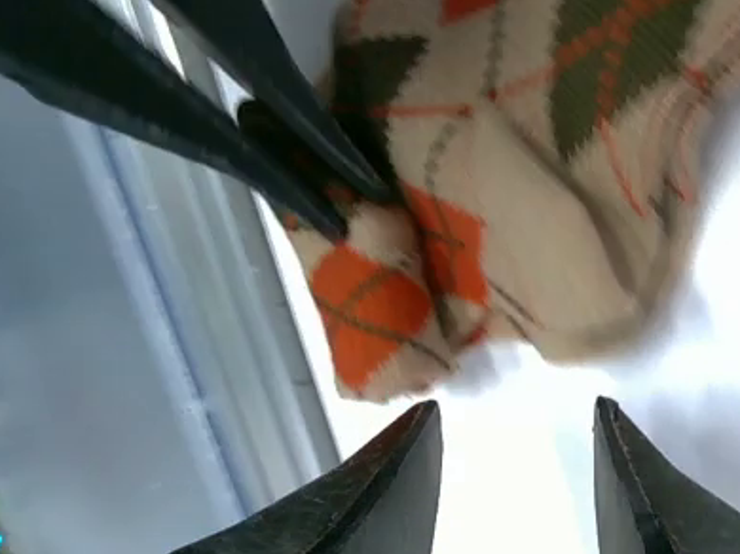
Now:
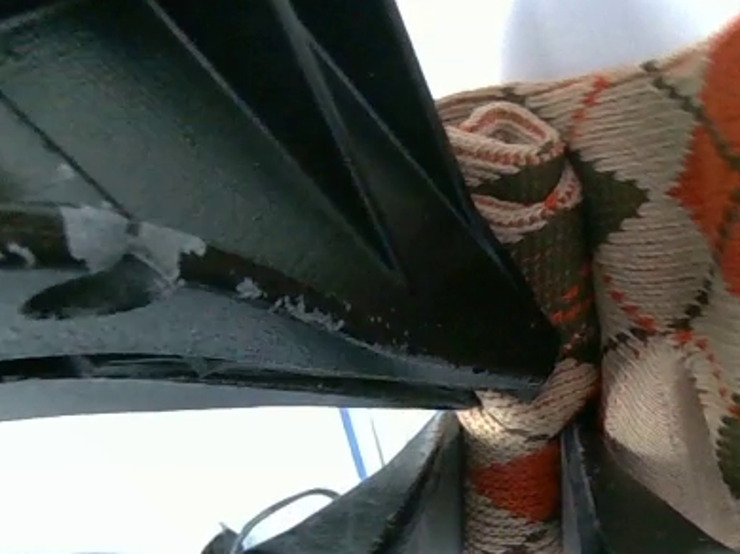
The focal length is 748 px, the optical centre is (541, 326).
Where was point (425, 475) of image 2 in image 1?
on the gripper
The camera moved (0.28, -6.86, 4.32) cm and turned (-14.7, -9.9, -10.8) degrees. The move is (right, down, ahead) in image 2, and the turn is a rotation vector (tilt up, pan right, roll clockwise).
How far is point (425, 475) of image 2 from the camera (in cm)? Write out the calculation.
Same point in image 1: it moves with the camera, so can't triangulate
Depth by eye ≈ 10.5 cm
